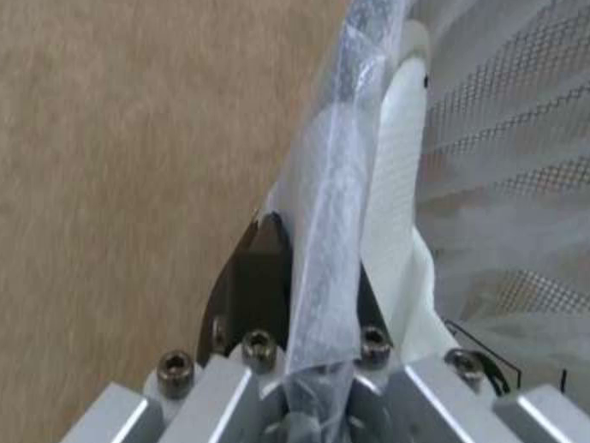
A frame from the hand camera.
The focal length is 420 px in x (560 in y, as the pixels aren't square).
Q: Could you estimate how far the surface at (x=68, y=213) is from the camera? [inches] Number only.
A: 15.4
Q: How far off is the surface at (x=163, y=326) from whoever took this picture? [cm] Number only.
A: 38.5
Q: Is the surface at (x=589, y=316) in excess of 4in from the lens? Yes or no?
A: yes
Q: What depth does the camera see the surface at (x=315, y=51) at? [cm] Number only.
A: 56.9
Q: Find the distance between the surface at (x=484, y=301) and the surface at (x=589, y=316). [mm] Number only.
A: 53
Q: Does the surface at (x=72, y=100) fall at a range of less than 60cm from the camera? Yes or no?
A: yes
